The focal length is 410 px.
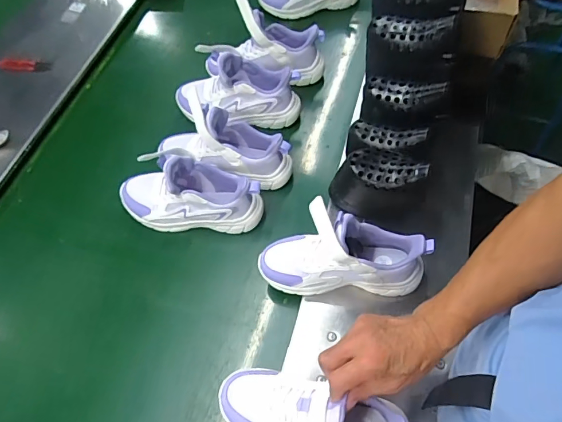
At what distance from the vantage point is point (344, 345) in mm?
428

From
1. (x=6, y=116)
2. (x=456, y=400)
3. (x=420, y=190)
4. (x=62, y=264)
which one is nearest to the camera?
(x=456, y=400)

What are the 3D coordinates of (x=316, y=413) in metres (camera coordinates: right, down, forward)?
(0.042, 0.228, 0.448)

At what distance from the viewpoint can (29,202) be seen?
0.761 meters

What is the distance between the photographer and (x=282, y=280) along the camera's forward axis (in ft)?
1.935

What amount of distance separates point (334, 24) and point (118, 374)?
895 millimetres

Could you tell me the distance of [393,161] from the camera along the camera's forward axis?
574 mm

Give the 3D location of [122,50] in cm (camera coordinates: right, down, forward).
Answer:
(-34.9, -35.8, 97.6)

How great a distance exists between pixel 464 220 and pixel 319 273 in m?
0.335

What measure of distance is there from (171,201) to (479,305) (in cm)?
47.6

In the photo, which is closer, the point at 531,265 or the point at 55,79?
the point at 531,265

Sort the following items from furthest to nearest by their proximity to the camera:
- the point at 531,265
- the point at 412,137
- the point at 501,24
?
the point at 501,24 → the point at 412,137 → the point at 531,265

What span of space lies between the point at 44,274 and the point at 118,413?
251 mm

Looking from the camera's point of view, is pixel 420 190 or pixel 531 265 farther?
pixel 420 190

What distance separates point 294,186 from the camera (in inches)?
30.19

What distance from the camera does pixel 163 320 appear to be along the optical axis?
645 mm

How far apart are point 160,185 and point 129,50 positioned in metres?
0.455

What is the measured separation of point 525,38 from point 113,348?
2074 millimetres

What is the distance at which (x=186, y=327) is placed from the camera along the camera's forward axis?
637 mm

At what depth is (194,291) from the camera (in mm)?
666

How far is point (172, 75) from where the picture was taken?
102.7 centimetres

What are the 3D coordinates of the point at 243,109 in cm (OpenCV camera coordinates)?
(-6.6, -18.7, 78.7)
